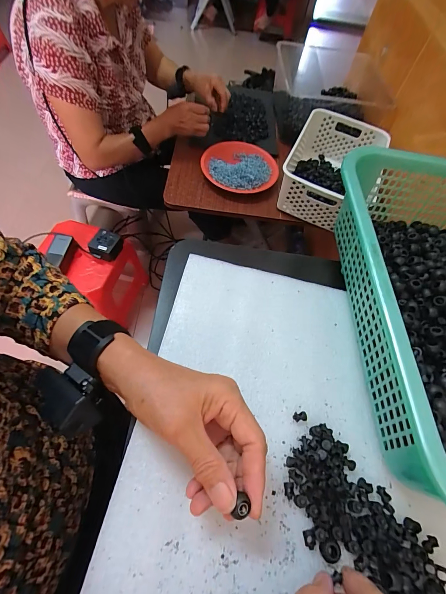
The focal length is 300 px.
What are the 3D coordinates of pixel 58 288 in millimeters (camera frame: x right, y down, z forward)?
(-166, -8, 302)

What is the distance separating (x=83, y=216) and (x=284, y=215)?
855mm

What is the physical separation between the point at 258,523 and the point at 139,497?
9.9 centimetres

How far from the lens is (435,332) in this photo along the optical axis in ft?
1.00

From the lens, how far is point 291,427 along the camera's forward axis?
0.28 m

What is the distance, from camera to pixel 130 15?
0.81 meters

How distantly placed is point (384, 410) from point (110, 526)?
24.7 cm

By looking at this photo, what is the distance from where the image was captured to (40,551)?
0.936 ft

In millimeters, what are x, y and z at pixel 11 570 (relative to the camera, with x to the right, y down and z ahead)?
(-177, 229, 250)

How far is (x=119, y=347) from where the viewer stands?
253 millimetres

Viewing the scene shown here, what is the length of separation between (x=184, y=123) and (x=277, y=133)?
0.30m

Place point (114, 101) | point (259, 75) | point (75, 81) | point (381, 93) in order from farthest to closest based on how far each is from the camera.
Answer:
point (259, 75) > point (381, 93) > point (114, 101) > point (75, 81)

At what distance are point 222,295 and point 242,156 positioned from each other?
616 millimetres

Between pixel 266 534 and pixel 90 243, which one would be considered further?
pixel 90 243

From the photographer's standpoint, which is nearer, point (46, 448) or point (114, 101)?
point (46, 448)

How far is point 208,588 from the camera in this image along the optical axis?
22.0cm

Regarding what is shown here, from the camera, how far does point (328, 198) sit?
0.65 meters

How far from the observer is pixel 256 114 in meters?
0.94

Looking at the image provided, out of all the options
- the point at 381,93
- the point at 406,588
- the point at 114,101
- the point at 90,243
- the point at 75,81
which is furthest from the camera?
the point at 381,93

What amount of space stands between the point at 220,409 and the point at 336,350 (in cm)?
17.1

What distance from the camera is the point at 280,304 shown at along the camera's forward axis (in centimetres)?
34.9

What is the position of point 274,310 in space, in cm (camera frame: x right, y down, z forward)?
(6.0, 1.5, 34.5)

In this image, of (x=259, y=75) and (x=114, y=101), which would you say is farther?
(x=259, y=75)
